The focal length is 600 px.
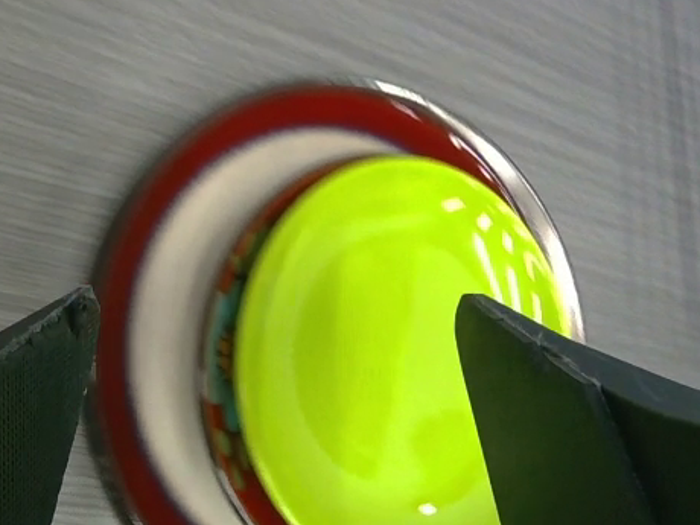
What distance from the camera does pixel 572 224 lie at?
0.338m

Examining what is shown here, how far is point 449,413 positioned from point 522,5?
247mm

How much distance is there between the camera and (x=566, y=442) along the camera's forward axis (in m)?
0.100

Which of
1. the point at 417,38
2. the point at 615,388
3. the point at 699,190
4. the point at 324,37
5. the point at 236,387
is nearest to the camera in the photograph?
the point at 615,388

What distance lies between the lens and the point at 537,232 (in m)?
0.282

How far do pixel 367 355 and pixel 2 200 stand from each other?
5.78 inches

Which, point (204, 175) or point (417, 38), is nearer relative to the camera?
point (204, 175)

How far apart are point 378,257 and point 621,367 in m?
0.123

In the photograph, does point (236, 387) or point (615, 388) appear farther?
point (236, 387)

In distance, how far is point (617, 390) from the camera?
0.299 ft

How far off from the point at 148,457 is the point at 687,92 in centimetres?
39.4

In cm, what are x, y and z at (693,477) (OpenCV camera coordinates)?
(3.8, 2.4, 7.1)

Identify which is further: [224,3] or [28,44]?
[224,3]

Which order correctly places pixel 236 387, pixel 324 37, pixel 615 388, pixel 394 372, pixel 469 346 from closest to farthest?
pixel 615 388, pixel 469 346, pixel 236 387, pixel 394 372, pixel 324 37

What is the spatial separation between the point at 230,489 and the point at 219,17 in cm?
19.7

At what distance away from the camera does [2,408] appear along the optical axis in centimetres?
9.5

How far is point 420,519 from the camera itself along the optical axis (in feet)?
0.684

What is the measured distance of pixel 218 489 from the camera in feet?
0.661

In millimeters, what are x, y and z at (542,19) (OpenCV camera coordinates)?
(112, -142, 352)

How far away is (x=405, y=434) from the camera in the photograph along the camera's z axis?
0.213 meters

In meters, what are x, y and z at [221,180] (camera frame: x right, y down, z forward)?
(-0.047, -0.030, 0.214)

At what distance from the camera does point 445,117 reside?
0.280 m

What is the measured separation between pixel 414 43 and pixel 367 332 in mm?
170
